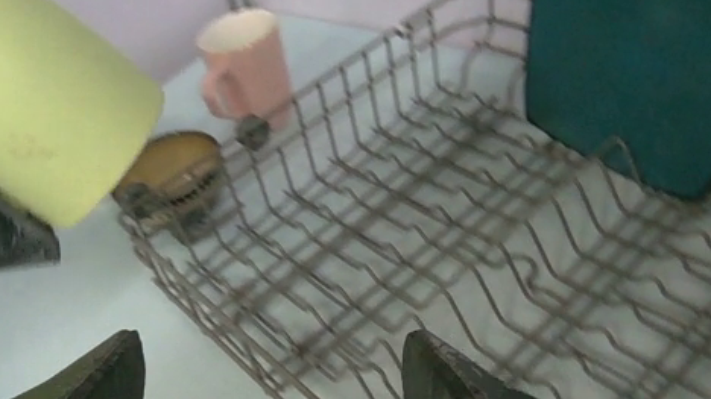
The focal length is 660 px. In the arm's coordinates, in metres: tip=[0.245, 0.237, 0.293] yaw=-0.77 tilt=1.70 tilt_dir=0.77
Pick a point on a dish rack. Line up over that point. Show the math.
Dish rack: at (695, 319)
Where the gripper would land: below the image
Error right in the image ≈ 0.215 m
Error up in the image ≈ 0.195 m
Image right, in the arm's axes = (cos(yaw), sin(yaw)) = (cos(-0.77), sin(-0.77)) = (0.718, -0.696)
Image up, in the arm's axes = (-sin(yaw), cos(yaw)) = (0.696, 0.718)
Move = error right · image right + error up · image up = 0.215 · (0.718, -0.696) + 0.195 · (0.696, 0.718) = (0.290, -0.010) m
New position = tip + move = (0.245, 0.237) + (0.290, -0.010) = (0.535, 0.227) m
Distance to move = √(0.290² + (-0.010)²) = 0.290 m
Already lined up (within 0.02 m)? 0.290 ≥ 0.02, so no
